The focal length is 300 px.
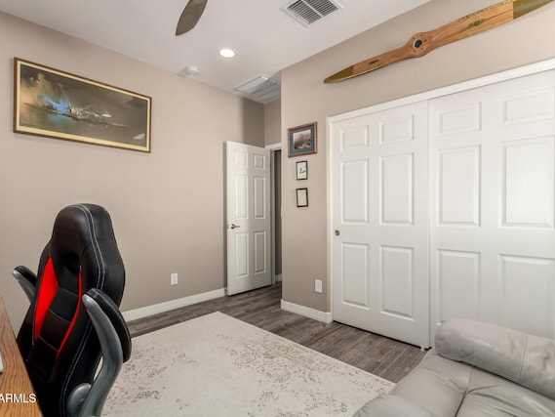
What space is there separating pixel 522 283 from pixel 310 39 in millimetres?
2698

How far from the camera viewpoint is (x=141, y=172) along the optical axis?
3295 millimetres

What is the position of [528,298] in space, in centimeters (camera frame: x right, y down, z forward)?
(171, 61, 202)

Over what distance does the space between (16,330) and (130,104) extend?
2.33 metres

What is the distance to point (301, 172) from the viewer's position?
3325mm

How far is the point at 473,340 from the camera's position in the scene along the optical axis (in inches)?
49.3

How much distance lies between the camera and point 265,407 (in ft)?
5.75

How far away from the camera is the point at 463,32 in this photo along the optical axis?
7.23 ft

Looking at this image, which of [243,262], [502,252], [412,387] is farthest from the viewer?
[243,262]

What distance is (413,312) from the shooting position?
8.33ft

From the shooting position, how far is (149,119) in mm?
3320

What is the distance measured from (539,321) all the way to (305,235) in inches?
79.3

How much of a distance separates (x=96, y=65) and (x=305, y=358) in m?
3.34

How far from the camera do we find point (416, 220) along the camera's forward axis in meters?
2.51

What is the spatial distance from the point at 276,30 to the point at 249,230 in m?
2.52

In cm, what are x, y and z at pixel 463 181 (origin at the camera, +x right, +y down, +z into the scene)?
(143, -21, 228)

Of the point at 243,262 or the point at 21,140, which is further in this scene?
the point at 243,262

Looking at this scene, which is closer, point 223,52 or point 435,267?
point 435,267

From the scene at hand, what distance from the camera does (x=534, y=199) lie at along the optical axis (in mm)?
1995

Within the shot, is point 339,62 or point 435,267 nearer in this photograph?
point 435,267

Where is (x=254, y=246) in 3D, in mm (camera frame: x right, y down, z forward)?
(-342, 556, 4345)

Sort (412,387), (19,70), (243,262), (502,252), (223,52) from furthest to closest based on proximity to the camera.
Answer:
(243,262)
(223,52)
(19,70)
(502,252)
(412,387)

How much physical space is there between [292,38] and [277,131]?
1651mm
